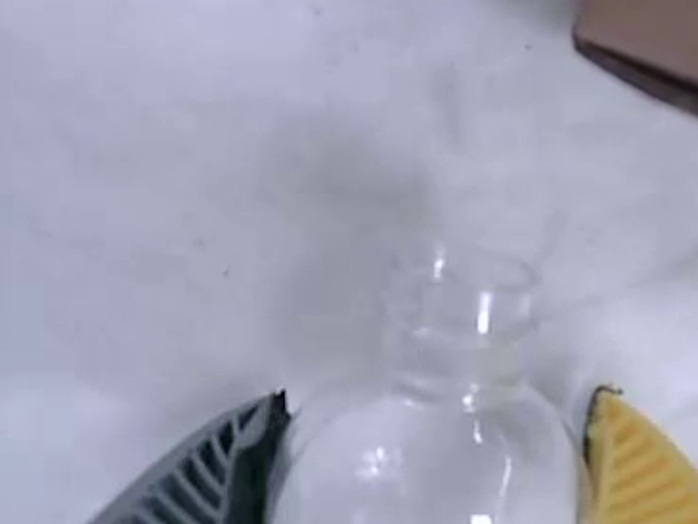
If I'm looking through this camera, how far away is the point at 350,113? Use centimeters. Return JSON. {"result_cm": 11.6}
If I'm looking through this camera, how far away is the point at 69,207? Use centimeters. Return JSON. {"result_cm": 12.1}
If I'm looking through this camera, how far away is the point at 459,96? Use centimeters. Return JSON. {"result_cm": 11.5}
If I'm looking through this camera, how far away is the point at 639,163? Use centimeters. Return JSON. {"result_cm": 11.7}
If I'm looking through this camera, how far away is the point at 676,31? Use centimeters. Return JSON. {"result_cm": 7.2}
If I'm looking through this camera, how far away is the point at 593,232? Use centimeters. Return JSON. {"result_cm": 12.0}
